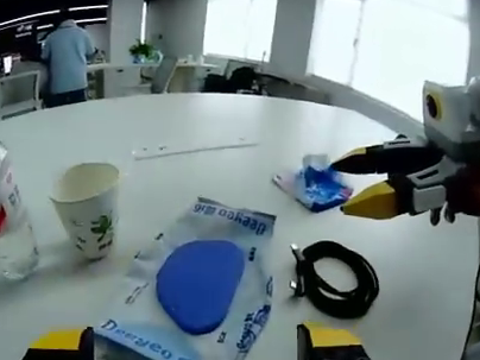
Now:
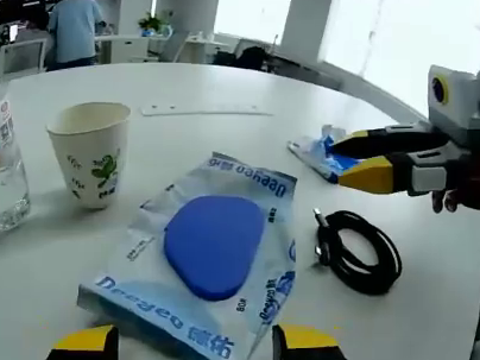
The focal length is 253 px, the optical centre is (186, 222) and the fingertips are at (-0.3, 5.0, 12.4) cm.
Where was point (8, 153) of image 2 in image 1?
[17, 216]
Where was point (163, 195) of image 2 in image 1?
[154, 244]
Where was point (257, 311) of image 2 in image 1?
[234, 342]
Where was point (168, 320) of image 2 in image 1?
[159, 353]
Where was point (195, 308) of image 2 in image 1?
[182, 341]
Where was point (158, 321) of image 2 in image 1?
[151, 354]
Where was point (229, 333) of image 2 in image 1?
out of view
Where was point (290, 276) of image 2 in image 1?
[266, 309]
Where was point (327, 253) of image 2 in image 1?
[301, 286]
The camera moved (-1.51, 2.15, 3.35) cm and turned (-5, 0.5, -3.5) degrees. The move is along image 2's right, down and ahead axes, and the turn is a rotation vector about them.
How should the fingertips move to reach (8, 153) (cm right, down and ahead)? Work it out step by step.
In image 1: (17, 216)
Lens distortion: too large to triangulate
Estimated depth ≈ 15.2 cm
Right of the camera ≈ -13.5 cm
Down from the camera ≈ -5.2 cm
From the fingertips = (right, down, depth) − fingertips = (-13.5, -5.2, 15.2) − (-0.3, 5.0, 12.4) = (-13.2, -10.2, 2.8) cm
Would closing now pinch that exact spot? no
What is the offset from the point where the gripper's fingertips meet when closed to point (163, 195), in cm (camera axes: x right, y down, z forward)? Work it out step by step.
In image 1: (154, 244)
Lens distortion: small
With the camera's turn undone = (154, 244) rotated by (5, -0.5, 3.5) degrees = (151, 220)
Shift in y = 220 − 195 = 25 px
Pixels from centre = 220 − 222 = -2 px
Depth = (focal length × move down − pixels from centre × move ahead) / shift = (253 × 2.15 − (-2) × 3.35) / 25 = (543.95 − (-6.7)) / 25 = 550.65 / 25 = 22.0 cm
Right of the camera = (x − centre x) × depth / focal length = (163 − 186) × 22.0 / 253 = -2.0 cm
Down from the camera = (y − centre y) × depth / focal length = (195 − 222) × 22.0 / 253 = -2.3 cm
From the fingertips = (right, down, depth) − fingertips = (-2.0, -2.3, 22.0) − (-0.3, 5.0, 12.4) = (-1.7, -7.3, 9.6) cm
Would closing now pinch that exact spot? no
